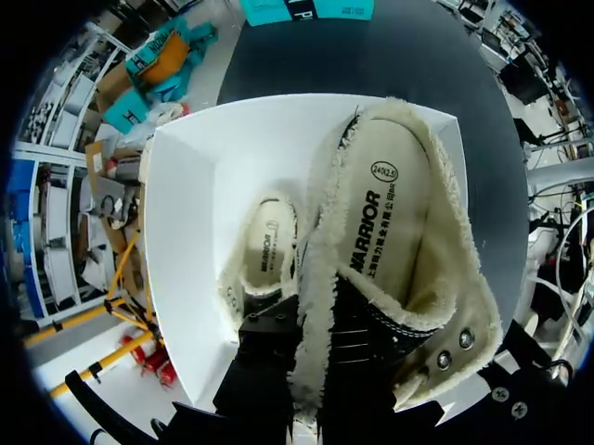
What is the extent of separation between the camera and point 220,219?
0.905 ft

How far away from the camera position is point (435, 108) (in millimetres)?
245

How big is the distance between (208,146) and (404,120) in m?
0.23

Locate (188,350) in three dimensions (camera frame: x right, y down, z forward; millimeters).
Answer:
(-163, 177, 206)

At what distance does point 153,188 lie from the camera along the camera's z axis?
0.16 meters

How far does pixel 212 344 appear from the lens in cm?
26.5

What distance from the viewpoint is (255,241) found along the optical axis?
22.4 cm

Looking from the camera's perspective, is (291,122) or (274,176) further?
(274,176)

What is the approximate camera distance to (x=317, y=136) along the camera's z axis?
0.20 meters

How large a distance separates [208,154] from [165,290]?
19.2 cm

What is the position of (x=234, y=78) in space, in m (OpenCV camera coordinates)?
(-0.127, -0.278, 0.269)

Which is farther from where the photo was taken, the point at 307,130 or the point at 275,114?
the point at 307,130

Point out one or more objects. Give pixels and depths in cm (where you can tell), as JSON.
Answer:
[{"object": "white box", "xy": [176, 231], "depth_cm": 20.5}, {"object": "shoe", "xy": [389, 241]}]

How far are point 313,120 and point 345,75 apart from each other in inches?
7.67

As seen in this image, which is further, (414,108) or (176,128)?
(176,128)

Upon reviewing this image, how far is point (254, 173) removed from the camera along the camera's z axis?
0.27 meters

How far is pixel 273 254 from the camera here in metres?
0.22

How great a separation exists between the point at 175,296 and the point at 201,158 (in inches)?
7.48
